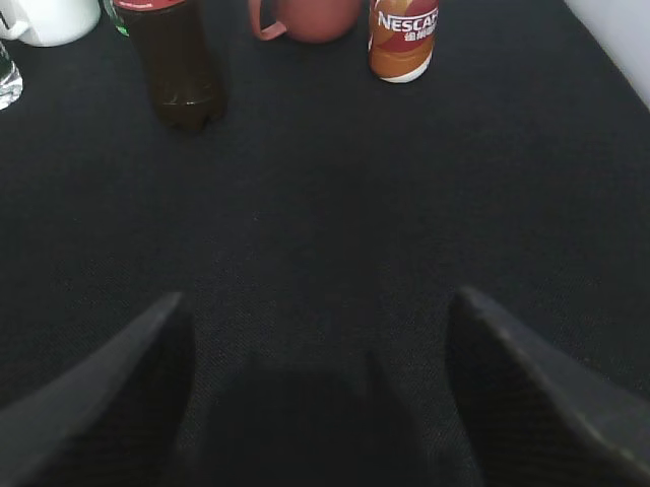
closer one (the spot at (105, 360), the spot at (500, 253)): The spot at (105, 360).
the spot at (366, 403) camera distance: 27 centimeters.
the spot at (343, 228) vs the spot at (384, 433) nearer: The spot at (384, 433).
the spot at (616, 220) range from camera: 33 centimeters.
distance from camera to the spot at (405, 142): 38 centimeters.
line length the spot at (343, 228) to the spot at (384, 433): 13 centimeters.
